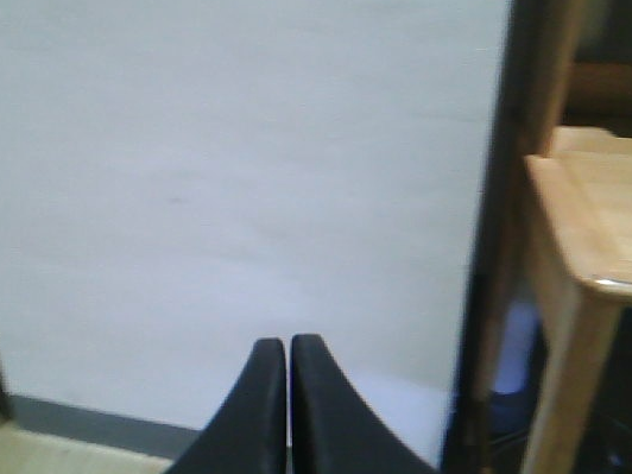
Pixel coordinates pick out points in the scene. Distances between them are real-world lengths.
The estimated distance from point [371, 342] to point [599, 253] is 47 cm.
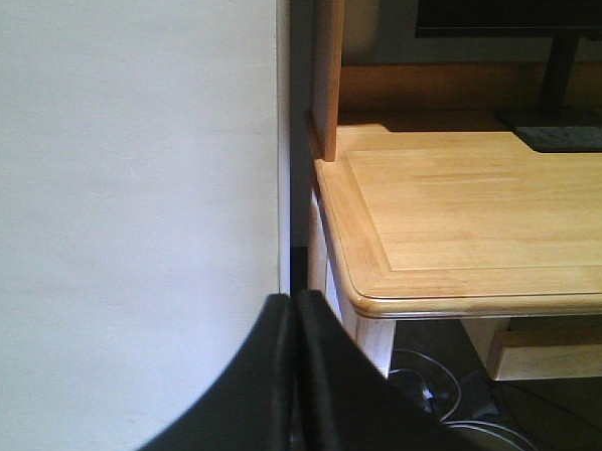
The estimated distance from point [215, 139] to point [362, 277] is 31 cm.
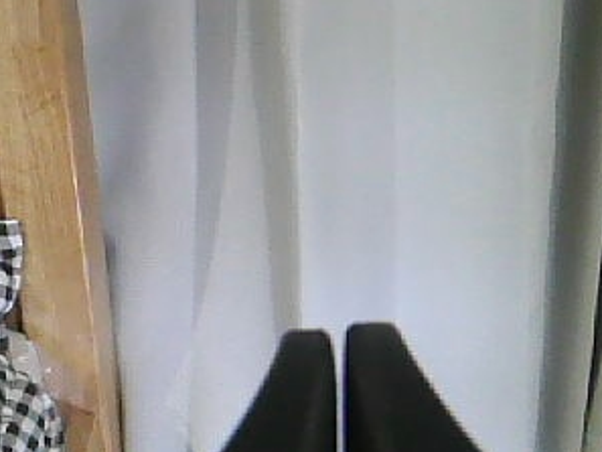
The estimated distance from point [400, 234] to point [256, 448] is 82 cm.
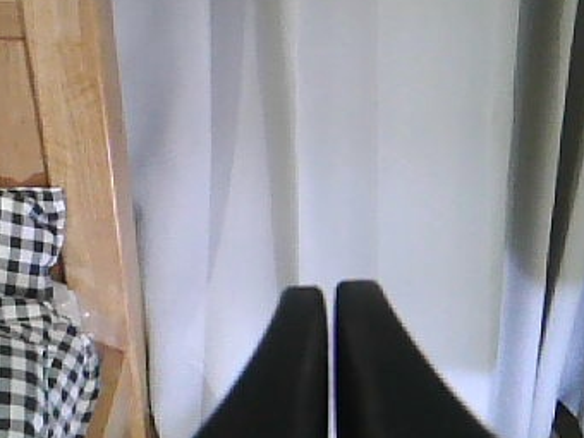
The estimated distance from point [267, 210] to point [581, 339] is 56 cm.
